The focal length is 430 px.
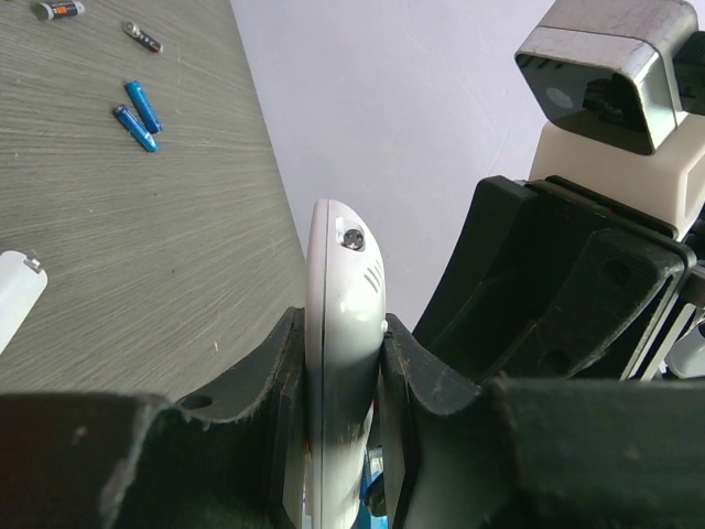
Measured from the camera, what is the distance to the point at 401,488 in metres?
0.078

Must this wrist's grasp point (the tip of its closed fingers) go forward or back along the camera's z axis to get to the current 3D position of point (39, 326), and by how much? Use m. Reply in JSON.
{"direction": "forward", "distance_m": 0.077}

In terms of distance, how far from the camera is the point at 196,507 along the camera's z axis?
4.8cm

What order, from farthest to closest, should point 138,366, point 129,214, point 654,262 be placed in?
point 129,214
point 138,366
point 654,262

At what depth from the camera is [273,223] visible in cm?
62.6

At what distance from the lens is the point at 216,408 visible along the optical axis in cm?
6.9

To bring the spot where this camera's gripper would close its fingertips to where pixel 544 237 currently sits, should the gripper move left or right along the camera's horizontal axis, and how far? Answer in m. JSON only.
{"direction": "right", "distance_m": 0.072}

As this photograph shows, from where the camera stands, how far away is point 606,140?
0.139m

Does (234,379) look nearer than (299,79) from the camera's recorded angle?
Yes

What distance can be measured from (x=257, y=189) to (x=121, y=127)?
263mm

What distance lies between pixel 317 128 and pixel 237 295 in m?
0.367

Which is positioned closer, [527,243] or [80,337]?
[527,243]

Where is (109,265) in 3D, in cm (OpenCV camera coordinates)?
(-16.3, -0.1, 28.7)

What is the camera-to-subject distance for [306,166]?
72.6 centimetres

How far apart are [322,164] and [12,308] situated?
56.1 cm

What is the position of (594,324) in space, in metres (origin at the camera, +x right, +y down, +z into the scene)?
(0.071, 0.017, 0.127)

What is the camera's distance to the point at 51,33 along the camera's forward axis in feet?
0.928

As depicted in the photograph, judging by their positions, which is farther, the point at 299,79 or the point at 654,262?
the point at 299,79

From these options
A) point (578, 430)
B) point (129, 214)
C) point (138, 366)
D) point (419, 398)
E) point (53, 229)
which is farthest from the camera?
point (129, 214)

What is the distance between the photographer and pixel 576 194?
6.10 inches

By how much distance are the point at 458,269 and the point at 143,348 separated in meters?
0.237

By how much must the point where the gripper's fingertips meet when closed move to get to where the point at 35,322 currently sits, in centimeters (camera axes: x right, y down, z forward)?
(-16.4, 1.1, 7.5)

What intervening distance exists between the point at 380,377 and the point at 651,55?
107 millimetres

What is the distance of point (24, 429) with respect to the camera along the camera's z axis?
0.105ft

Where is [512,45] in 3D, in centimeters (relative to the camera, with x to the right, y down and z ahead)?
(24.3, -33.8, 65.5)

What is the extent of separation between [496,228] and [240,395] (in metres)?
0.112

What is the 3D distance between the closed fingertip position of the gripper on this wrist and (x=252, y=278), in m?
0.379
